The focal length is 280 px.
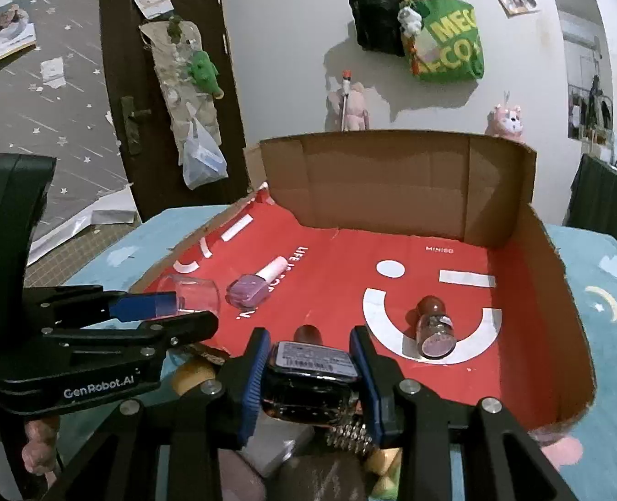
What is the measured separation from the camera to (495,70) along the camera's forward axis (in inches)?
32.43

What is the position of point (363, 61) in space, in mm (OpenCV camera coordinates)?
(252, -882, 1077)

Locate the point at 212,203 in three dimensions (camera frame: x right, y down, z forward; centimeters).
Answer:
(-50.4, -24.9, 140.7)

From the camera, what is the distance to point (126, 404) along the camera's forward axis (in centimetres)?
6.0

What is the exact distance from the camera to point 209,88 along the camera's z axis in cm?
115.0

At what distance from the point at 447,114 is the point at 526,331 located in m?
1.192

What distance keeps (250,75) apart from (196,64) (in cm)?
37.9

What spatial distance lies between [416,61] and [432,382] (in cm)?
114.2

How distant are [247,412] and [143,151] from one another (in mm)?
1226

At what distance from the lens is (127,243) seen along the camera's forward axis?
19.68 inches

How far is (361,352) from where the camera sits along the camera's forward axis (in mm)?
97

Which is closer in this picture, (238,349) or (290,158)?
(238,349)

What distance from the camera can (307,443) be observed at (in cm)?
14.0

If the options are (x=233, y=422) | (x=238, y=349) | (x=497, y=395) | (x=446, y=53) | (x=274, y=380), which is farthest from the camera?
(x=446, y=53)

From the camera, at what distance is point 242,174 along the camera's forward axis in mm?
1591

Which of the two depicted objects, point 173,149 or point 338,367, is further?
point 173,149

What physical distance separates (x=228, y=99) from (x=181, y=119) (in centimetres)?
40.0

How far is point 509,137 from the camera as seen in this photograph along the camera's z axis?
88.2 cm

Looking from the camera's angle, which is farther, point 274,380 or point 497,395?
point 497,395

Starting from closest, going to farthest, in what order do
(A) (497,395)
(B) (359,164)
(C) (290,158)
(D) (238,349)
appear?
(A) (497,395) < (D) (238,349) < (B) (359,164) < (C) (290,158)

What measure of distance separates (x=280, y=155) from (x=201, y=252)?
173 millimetres

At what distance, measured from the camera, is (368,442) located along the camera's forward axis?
0.430ft

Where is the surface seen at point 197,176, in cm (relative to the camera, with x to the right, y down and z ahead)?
(-50.6, -34.1, 117.8)
